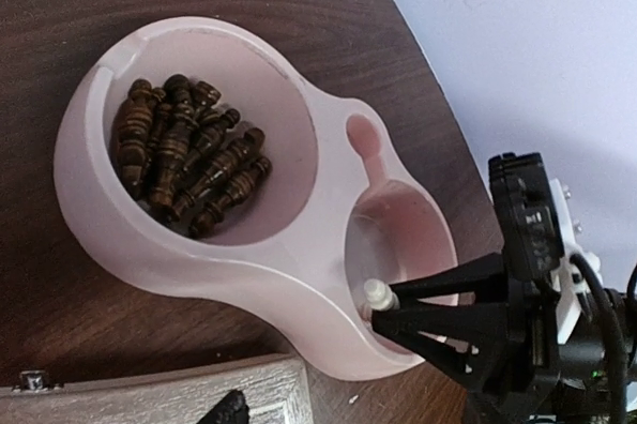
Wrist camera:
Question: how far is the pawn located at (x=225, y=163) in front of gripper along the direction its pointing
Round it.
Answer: 13 centimetres

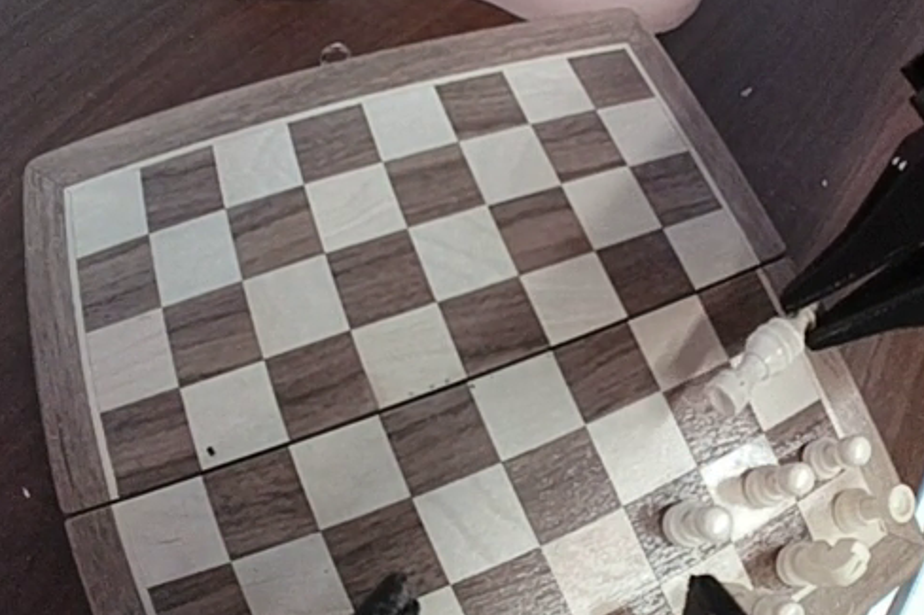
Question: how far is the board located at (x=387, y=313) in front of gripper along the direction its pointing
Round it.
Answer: 12 centimetres

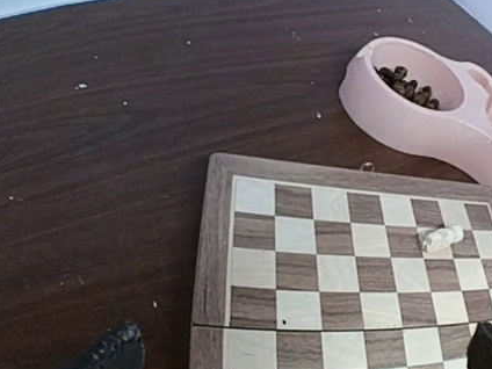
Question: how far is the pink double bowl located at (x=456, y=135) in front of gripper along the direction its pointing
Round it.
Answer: 31 centimetres

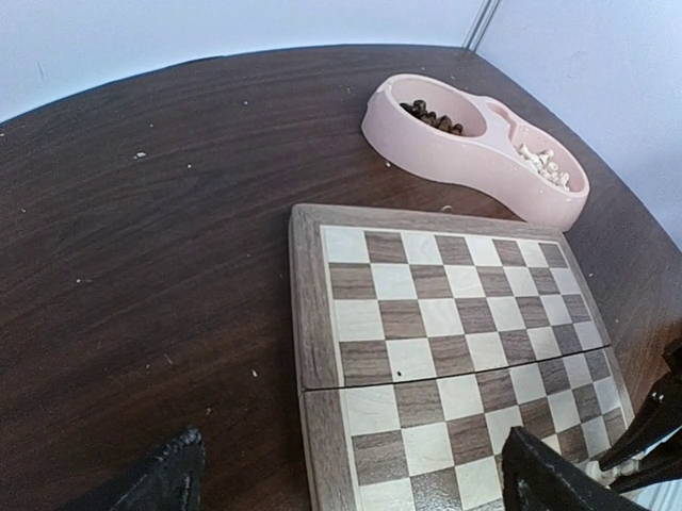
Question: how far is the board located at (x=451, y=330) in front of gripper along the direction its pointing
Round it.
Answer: 14 centimetres

